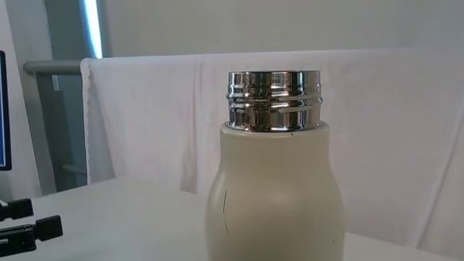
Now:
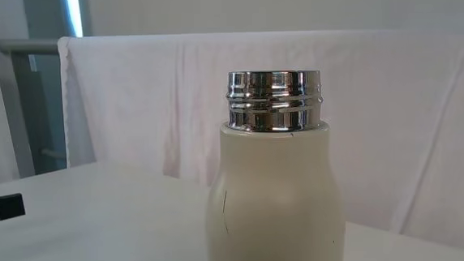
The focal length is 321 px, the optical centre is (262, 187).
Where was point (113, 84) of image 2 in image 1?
[133, 103]
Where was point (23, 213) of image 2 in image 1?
[60, 234]
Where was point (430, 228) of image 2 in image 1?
[448, 242]
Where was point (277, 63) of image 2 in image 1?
hidden
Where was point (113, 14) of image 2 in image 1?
[132, 35]
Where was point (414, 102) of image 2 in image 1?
[429, 119]
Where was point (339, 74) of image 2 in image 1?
[354, 92]
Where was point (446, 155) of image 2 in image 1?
[462, 170]
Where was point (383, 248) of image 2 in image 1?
out of view
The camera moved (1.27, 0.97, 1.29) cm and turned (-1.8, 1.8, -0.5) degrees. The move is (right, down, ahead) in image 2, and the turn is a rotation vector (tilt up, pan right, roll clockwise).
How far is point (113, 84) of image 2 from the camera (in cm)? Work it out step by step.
Same point in image 1: (133, 103)
Lens distortion: small
With the camera's turn undone = (133, 103) rotated by (1.8, -1.8, 0.5) degrees = (121, 90)
Parallax in x = 121 − 113 = 8 px, too small to triangulate
Depth by eye ≈ 81.3 cm
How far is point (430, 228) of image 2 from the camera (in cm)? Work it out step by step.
Same point in image 1: (448, 242)
Lens distortion: small
With the camera's turn undone = (448, 242) rotated by (1.8, -1.8, 0.5) degrees = (433, 232)
Parallax in y = 232 − 228 = 4 px, too small to triangulate
Depth by eye ≈ 51.0 cm
